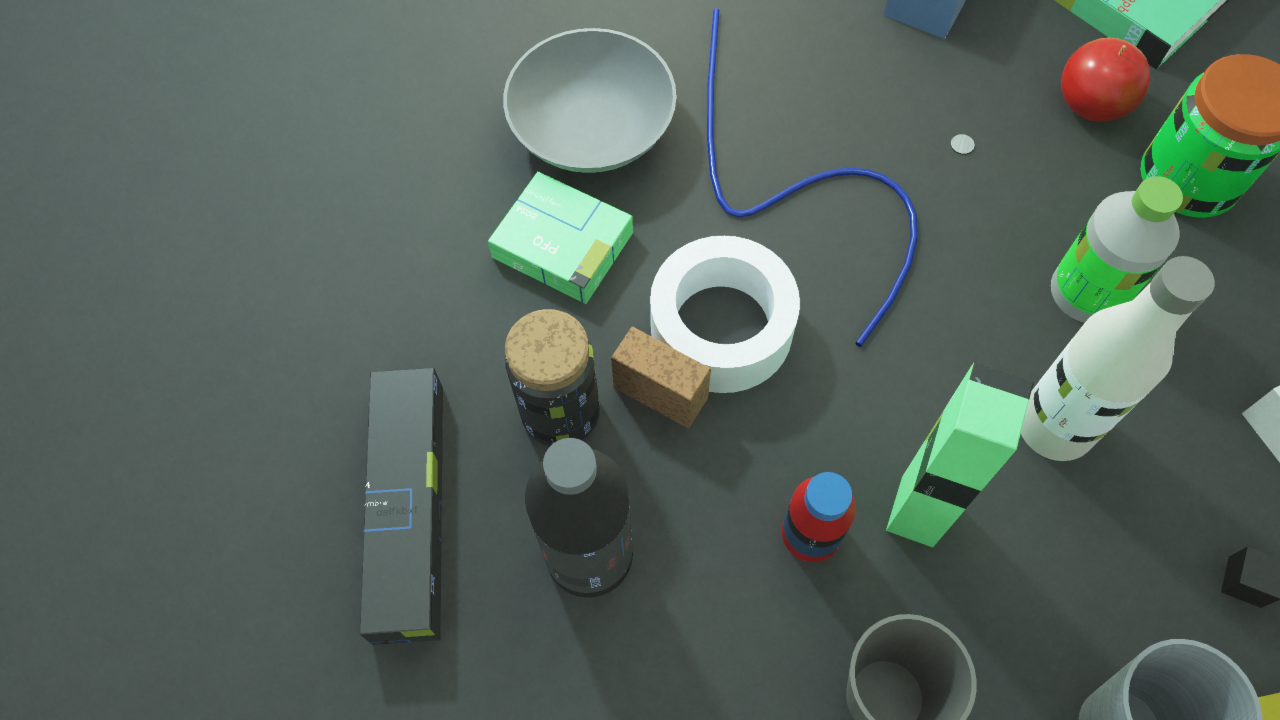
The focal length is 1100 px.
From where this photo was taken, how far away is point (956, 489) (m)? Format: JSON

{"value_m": 0.700}

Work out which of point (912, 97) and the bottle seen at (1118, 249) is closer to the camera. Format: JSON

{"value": "bottle seen at (1118, 249)"}

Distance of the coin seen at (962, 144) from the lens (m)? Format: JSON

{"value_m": 0.957}

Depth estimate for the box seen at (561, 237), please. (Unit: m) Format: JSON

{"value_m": 0.894}

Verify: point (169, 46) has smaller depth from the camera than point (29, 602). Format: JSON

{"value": false}

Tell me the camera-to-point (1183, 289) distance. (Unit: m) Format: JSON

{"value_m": 0.636}

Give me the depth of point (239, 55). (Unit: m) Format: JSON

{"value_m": 1.013}

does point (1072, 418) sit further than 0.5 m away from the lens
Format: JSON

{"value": true}

